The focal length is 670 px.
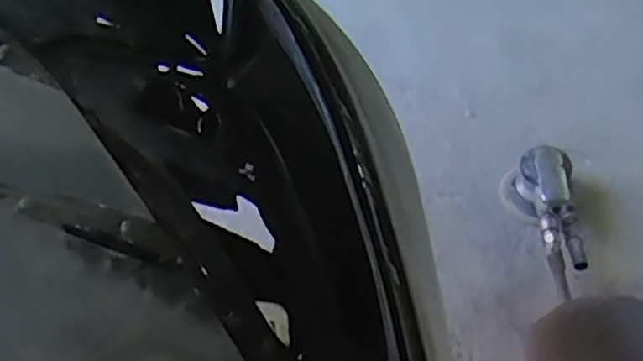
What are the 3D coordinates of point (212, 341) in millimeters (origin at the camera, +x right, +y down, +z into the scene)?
(-44, 64, 269)

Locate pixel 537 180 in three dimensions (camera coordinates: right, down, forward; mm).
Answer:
(301, 1, 936)

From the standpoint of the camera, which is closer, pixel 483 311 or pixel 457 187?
pixel 483 311

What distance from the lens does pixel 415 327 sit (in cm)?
32.4

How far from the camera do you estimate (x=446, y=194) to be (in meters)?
1.036

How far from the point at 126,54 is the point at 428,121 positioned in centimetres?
81.2

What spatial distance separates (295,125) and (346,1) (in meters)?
0.943

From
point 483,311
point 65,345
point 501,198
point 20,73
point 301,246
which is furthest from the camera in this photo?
point 501,198

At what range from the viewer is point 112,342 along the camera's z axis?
0.237 metres

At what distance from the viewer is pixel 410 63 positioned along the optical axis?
1.182m

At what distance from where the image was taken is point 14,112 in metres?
0.269

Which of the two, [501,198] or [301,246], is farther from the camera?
[501,198]

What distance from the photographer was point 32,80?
11.24 inches

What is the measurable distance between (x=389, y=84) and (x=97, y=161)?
93.1 centimetres

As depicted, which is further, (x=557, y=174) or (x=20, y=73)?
(x=557, y=174)

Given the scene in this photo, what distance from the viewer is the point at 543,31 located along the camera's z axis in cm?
120.3

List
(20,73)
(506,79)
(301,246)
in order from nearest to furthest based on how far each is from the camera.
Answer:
(20,73)
(301,246)
(506,79)

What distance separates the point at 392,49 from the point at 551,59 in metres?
0.280

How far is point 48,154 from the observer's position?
0.267 meters

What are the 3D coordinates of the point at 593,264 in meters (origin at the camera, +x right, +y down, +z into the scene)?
(0.385, 0.118, 0.950)

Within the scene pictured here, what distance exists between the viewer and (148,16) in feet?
1.200

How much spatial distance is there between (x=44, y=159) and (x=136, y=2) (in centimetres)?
13.1

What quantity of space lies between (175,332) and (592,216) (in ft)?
2.716
